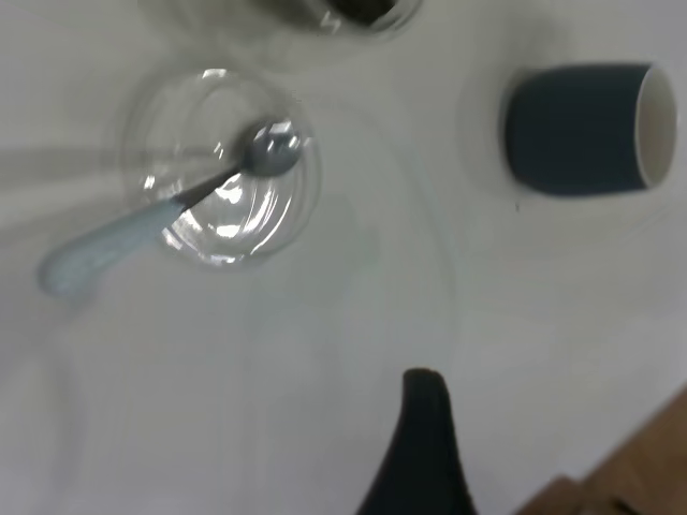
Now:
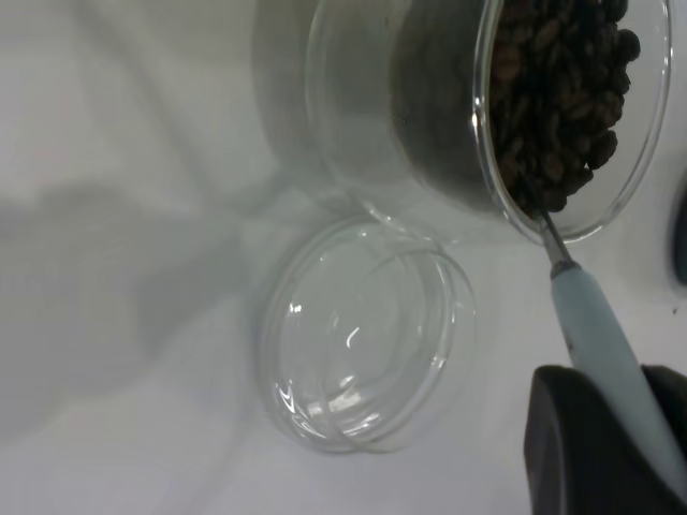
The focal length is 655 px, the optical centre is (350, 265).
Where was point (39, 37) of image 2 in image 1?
out of view
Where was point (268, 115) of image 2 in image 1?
out of view
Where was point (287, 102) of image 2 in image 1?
out of view
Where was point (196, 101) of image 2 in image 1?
out of view
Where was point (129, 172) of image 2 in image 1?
out of view
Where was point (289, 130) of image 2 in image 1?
out of view
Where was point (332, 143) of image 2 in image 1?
out of view
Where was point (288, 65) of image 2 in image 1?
out of view
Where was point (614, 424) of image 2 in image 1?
on the gripper
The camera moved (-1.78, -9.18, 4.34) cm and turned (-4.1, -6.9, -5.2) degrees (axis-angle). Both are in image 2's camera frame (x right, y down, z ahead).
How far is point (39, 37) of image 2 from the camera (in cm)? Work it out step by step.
In image 1: out of view, so can't triangulate
Depth by eye ≈ 16.3 cm
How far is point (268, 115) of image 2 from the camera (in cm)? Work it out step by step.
In image 1: out of view, so can't triangulate
Depth by eye ≈ 20.7 cm
